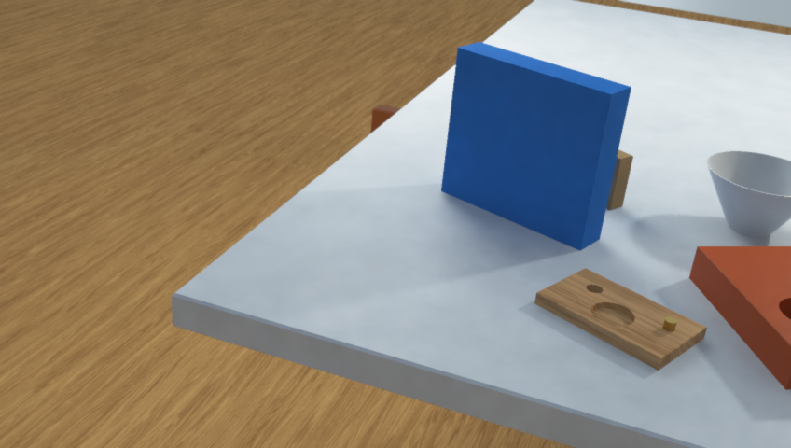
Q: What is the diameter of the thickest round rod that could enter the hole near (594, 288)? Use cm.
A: 1.3
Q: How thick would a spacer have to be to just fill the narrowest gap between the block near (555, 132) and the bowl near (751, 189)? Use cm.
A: 10.9
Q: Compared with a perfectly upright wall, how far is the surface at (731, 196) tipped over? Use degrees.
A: 30
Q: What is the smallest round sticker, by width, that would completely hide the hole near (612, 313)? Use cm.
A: 3.3
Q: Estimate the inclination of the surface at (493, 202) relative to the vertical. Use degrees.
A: 0
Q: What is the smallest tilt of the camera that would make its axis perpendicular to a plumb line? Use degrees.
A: 27
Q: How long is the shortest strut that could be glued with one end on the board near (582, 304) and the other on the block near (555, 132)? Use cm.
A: 4.9
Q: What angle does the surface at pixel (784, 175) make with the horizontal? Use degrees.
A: 61
